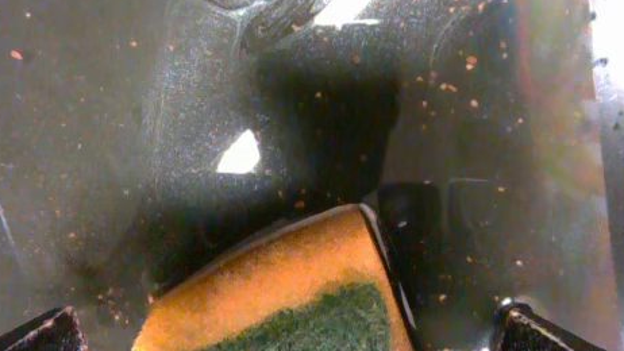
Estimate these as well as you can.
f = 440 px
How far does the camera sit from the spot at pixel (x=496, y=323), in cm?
10.3 centimeters
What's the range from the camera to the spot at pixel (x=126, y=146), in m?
0.096 meters
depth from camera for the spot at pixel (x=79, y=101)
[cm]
9.4 centimeters
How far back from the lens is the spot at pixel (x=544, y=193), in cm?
9.7 centimeters
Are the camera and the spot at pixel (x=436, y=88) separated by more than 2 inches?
yep
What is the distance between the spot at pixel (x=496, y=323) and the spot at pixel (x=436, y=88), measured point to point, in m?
0.056 meters
